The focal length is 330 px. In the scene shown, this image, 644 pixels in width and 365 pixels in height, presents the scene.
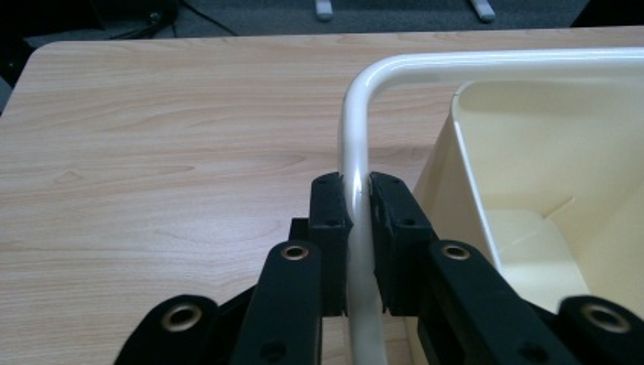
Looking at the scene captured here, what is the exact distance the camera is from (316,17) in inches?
56.06

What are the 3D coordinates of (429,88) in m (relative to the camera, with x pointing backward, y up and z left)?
(-0.353, 0.101, -0.114)

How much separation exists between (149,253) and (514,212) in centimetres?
29.3

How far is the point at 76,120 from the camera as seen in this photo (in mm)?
305

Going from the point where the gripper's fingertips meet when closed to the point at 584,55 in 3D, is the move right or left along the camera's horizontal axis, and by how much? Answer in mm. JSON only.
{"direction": "right", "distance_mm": 101}

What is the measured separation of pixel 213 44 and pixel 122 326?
0.291 metres

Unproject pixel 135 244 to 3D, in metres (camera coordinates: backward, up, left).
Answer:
(-0.251, -0.047, 0.143)

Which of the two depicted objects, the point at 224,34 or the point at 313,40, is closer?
the point at 313,40

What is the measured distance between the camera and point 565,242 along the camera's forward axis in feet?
0.863

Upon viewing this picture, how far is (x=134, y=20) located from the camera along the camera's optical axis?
126.5cm

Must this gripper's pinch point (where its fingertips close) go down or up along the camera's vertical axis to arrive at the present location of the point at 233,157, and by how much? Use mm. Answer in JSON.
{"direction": "up", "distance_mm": 30}

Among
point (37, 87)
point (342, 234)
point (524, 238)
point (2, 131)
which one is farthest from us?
point (37, 87)

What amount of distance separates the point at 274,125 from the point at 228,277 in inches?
5.76

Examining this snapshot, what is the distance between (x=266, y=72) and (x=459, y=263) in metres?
0.326

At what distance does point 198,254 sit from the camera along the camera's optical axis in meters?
0.250

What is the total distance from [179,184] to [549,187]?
293 millimetres

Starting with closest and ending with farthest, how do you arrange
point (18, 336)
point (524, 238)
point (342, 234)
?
point (342, 234) < point (18, 336) < point (524, 238)

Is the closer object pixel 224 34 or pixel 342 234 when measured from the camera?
pixel 342 234

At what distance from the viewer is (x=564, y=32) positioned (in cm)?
41.5

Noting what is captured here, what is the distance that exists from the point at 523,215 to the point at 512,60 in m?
0.180

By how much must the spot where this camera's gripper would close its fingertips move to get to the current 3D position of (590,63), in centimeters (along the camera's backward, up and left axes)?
(-2.5, 5.8, -10.4)

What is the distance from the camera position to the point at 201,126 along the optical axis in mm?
310

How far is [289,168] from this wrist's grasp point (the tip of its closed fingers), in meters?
0.185

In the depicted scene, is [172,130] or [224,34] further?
[224,34]

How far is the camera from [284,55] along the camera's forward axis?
366mm

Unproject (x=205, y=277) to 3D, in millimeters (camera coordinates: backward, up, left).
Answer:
(-242, -70, 86)

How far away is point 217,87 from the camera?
336 millimetres
